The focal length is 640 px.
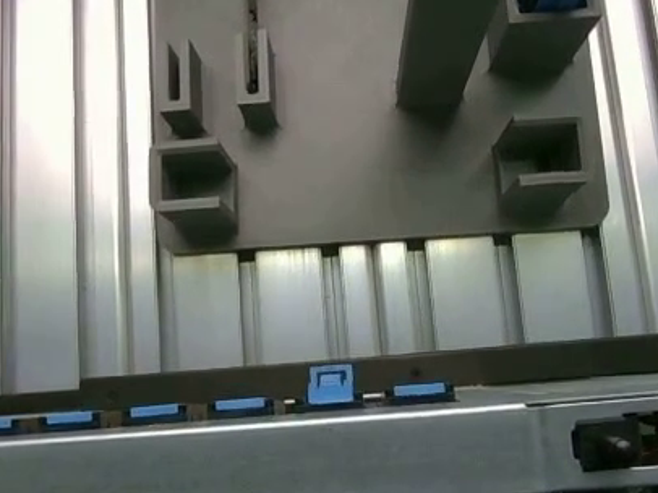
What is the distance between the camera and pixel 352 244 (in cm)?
30.4

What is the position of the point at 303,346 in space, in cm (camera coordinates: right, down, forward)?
(-1.2, 4.7, 29.5)

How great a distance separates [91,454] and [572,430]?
0.093 meters

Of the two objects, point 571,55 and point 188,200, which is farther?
point 571,55

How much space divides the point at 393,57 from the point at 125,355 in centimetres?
19.5

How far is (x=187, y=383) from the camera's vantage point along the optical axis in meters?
0.276

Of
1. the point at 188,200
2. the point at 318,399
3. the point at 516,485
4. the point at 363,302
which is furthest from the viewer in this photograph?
the point at 363,302

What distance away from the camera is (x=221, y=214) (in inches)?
11.04

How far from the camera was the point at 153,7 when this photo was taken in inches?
13.24

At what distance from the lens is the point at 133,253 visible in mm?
310

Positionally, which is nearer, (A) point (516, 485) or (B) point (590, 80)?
(A) point (516, 485)

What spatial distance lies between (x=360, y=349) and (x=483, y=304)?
0.060 meters

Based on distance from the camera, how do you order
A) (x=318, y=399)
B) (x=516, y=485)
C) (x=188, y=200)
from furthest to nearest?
(x=188, y=200), (x=318, y=399), (x=516, y=485)

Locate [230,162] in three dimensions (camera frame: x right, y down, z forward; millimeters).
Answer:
(-46, -39, 298)

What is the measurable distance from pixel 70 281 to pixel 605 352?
9.76 inches

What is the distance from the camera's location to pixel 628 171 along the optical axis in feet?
0.998

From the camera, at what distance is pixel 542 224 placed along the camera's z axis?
29.9 cm

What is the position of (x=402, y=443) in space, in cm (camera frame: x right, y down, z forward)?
(1.4, 3.8, 12.0)

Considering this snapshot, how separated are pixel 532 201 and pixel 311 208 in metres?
0.100

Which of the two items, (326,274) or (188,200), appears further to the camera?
(326,274)

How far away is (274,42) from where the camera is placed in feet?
1.064

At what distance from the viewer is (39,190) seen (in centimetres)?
32.1

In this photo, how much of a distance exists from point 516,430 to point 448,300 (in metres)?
0.177
